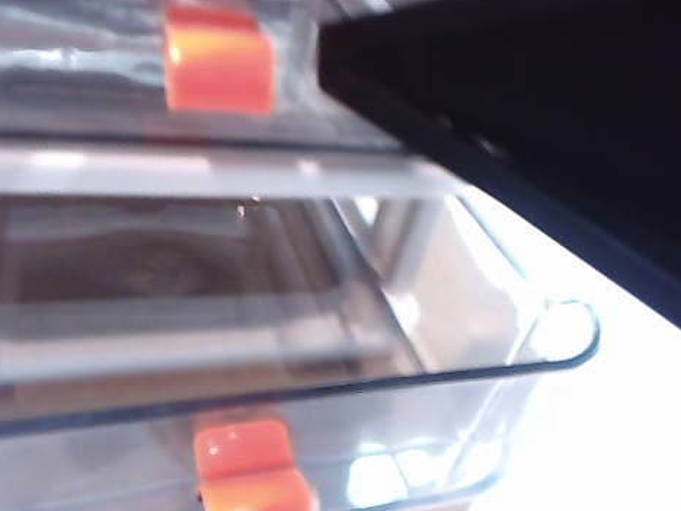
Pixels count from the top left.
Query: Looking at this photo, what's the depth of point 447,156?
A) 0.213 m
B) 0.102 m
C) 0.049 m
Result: B
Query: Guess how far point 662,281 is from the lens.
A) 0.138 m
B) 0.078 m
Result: B
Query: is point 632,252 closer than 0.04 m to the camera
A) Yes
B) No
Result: B
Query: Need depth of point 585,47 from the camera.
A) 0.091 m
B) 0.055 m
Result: A
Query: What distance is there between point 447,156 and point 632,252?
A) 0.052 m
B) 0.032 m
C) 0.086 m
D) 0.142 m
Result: B
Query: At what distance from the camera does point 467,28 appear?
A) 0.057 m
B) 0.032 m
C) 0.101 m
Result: C
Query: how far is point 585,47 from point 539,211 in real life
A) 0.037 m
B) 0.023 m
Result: B
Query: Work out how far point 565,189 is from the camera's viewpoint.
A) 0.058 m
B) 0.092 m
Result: B
